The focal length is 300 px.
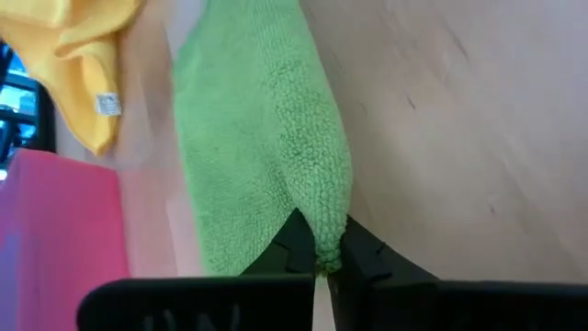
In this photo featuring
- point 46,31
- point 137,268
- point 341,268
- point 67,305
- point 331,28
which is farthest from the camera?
point 46,31

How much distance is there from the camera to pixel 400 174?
4.38 inches

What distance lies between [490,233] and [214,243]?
0.395 feet

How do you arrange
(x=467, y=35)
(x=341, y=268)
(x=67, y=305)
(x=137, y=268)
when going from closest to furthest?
(x=341, y=268) → (x=467, y=35) → (x=67, y=305) → (x=137, y=268)

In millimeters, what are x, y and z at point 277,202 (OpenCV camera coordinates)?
(-8, 14, 126)

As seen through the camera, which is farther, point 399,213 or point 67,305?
point 67,305

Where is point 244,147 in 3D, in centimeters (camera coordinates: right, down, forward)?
(-2.5, -1.0, 14.6)

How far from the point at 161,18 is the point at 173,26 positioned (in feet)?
0.090

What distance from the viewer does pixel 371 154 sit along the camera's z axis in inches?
4.68

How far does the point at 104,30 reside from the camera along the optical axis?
0.295 metres

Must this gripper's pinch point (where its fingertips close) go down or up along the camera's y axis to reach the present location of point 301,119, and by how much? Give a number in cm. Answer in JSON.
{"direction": "up", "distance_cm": 3.7}

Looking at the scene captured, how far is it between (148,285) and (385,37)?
4.81 inches

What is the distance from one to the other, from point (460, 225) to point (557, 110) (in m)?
0.043

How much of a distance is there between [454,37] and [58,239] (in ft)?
0.874

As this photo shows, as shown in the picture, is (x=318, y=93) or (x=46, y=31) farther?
(x=46, y=31)

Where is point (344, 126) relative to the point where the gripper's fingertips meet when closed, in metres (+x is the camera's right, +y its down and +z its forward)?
(0.011, -0.037, 0.019)

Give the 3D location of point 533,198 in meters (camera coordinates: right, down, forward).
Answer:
(0.069, 0.009, 0.086)

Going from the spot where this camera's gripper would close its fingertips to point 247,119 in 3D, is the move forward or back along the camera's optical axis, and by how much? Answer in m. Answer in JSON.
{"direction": "forward", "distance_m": 0.036}

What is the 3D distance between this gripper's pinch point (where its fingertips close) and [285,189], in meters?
0.023

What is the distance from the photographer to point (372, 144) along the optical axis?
11.9 centimetres

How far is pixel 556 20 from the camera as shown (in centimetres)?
8.7

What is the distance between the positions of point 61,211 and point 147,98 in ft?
0.358

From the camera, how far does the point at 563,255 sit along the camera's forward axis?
0.263ft

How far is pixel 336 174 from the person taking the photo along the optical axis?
9.9 centimetres

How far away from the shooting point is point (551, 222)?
8.3 cm

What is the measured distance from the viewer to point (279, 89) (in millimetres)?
118

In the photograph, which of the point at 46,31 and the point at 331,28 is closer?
the point at 331,28
